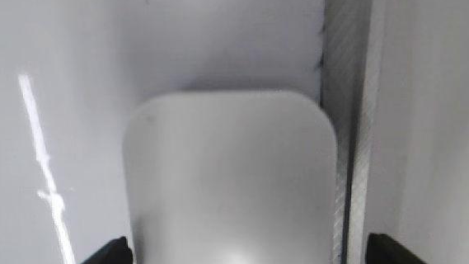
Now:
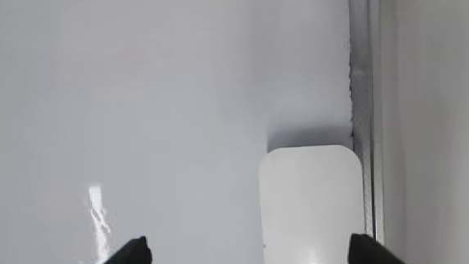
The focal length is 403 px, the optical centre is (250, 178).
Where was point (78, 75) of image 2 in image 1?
out of view
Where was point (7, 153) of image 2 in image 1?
out of view
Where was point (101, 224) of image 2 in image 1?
out of view
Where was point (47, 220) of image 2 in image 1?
out of view
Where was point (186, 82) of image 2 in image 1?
out of view
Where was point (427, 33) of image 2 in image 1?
out of view
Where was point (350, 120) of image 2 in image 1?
[318, 34]
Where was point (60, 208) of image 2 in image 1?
out of view
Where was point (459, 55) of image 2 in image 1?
out of view
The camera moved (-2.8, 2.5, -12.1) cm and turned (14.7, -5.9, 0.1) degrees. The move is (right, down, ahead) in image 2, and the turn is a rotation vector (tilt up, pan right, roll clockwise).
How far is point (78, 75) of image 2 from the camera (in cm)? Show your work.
In image 1: out of view, so can't triangulate
Depth ≈ 29.1 cm
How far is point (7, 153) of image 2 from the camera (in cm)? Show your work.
In image 1: out of view, so can't triangulate
Depth ≈ 31.3 cm
